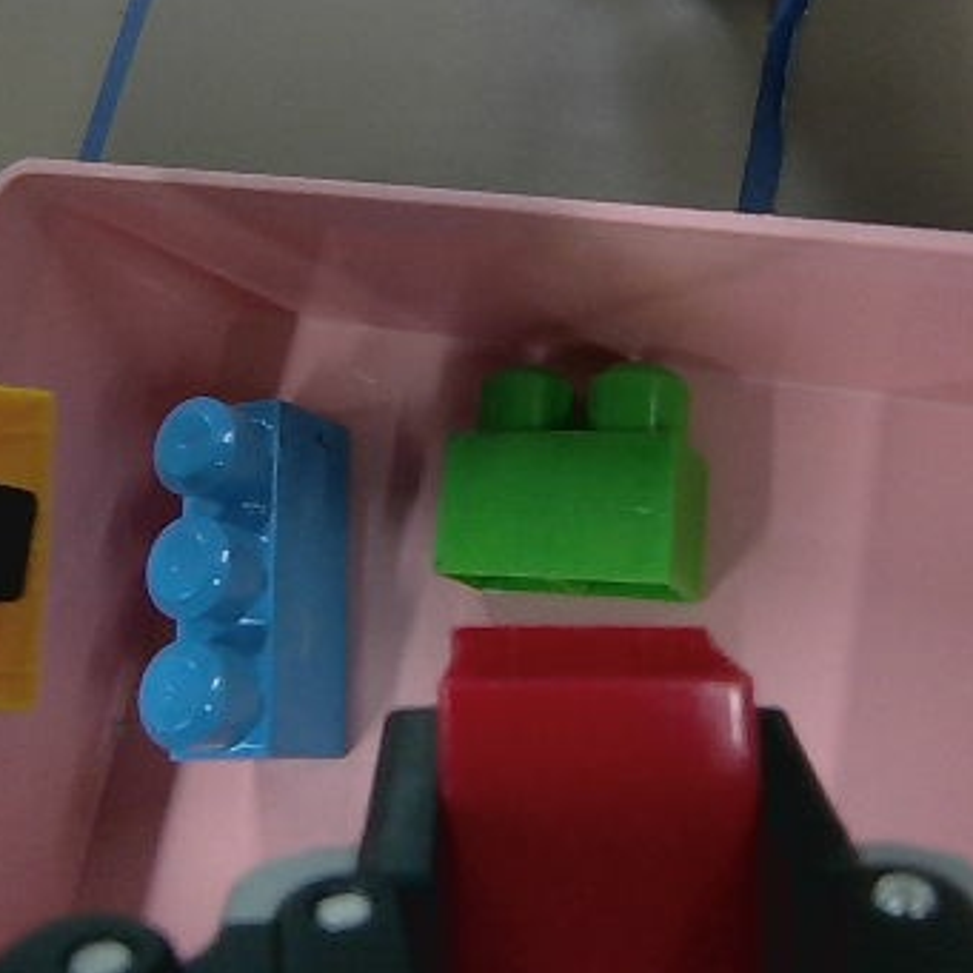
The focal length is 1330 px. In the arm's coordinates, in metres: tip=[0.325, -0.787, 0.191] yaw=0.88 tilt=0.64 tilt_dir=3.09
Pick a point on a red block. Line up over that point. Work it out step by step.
Red block: at (600, 754)
Going straight down, the gripper lands at: (585, 788)
Error right in the picture: about 0.013 m
Error up in the picture: about 0.002 m
Picture right, in the arm's axes = (cos(yaw), sin(yaw)) = (cos(0.88), sin(0.88)) = (0.637, 0.771)
Picture up, in the arm's axes = (-sin(yaw), cos(yaw)) = (-0.771, 0.637)
Move = error right * picture right + error up * picture up = 0.013 * (0.637, 0.771) + 0.002 * (-0.771, 0.637) = (0.007, 0.011) m
Goal = tip + move = (0.325, -0.787) + (0.007, 0.011) = (0.332, -0.776) m
Length of the move = sqrt(0.007^2 + 0.011^2) = 0.013 m
Lined up before moving (within 0.02 m)? 0.013 < 0.02, so yes
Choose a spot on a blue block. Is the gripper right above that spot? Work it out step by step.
Blue block: at (249, 569)
Going straight down, the gripper lands at: (585, 788)
Error right in the picture: about -0.140 m
Error up in the picture: about 0.062 m
Picture right, in the arm's axes = (cos(yaw), sin(yaw)) = (cos(0.88), sin(0.88)) = (0.637, 0.771)
Picture up, in the arm's axes = (-sin(yaw), cos(yaw)) = (-0.771, 0.637)
Move = error right * picture right + error up * picture up = -0.140 * (0.637, 0.771) + 0.062 * (-0.771, 0.637) = (-0.137, -0.068) m
Goal = tip + move = (0.325, -0.787) + (-0.137, -0.068) = (0.188, -0.855) m
Length of the move = sqrt((-0.137)^2 + (-0.068)^2) = 0.153 m
Lined up (within 0.02 m)? 0.153 >= 0.02, so no
